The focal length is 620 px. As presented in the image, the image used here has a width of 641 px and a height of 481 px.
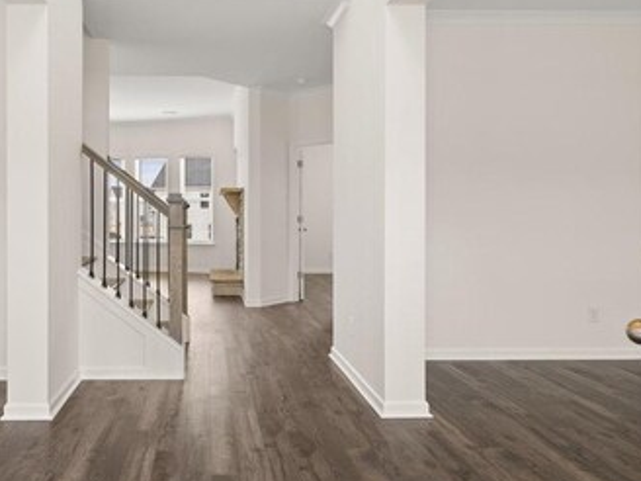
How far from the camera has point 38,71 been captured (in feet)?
10.9

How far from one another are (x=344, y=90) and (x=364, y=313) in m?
1.65

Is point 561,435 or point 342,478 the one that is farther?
point 561,435

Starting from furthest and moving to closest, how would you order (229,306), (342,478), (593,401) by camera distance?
(229,306), (593,401), (342,478)

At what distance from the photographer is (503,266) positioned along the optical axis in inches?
213

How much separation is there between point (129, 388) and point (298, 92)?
17.0 ft

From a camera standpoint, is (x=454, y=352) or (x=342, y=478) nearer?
(x=342, y=478)

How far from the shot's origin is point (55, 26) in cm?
352

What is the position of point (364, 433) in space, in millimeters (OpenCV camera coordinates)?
(215, 1033, 3518)

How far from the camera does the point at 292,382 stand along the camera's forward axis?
4447 mm

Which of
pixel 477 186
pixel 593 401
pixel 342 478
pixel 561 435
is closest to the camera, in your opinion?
pixel 342 478

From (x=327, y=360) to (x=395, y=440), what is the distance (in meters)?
1.75

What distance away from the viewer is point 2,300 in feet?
13.7

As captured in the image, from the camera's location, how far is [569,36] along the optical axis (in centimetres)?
533

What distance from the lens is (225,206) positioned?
11.4 m

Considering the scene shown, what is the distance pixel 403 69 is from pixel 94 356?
2.83 metres

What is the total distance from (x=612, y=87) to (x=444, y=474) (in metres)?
3.77

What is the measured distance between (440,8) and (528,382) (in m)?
2.88

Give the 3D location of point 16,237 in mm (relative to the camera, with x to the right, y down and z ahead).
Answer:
(-1750, -11, 3360)

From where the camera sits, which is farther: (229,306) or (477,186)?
(229,306)

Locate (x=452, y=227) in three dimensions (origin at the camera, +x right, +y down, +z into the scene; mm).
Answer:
(1037, -114, 5314)

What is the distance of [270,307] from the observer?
7767mm

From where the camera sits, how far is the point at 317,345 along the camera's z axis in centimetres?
576
